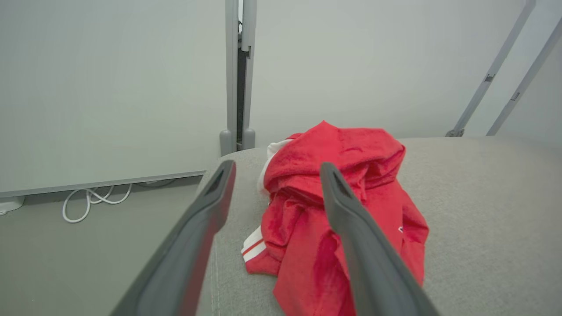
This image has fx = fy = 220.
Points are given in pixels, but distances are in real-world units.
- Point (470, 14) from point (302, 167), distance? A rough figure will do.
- It's about 98 cm.
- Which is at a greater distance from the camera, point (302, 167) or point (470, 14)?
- That's point (470, 14).
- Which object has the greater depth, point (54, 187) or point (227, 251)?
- That's point (54, 187).
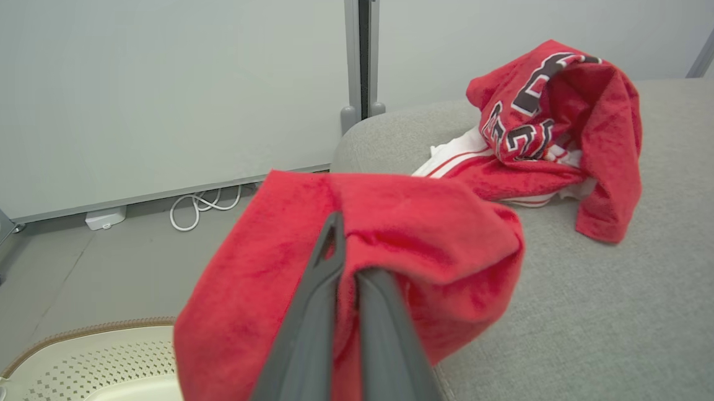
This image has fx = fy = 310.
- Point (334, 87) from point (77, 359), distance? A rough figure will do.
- It's about 72 cm.
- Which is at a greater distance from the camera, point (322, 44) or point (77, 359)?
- That's point (322, 44).
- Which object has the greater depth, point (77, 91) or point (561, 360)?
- That's point (77, 91).
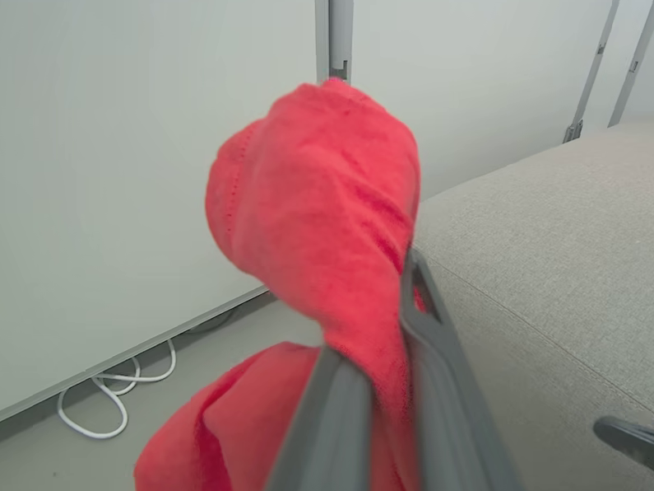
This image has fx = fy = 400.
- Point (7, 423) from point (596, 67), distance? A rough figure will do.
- It's about 182 cm.
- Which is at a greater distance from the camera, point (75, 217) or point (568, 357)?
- That's point (75, 217).
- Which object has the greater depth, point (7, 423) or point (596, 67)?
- That's point (596, 67).
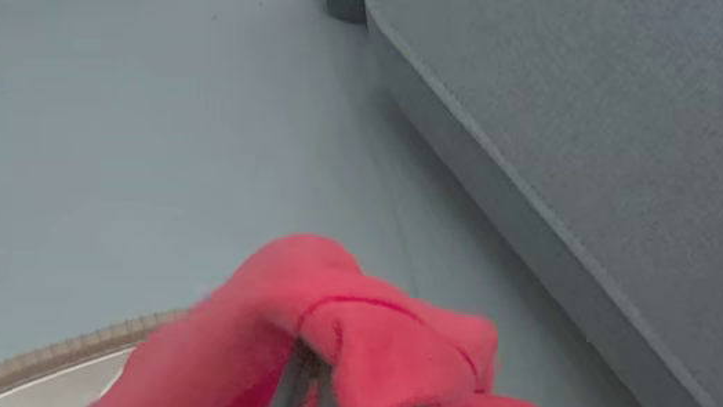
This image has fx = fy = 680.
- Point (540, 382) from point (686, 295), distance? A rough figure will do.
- It's about 17 cm.
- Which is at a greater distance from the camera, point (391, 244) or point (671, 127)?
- That's point (391, 244).
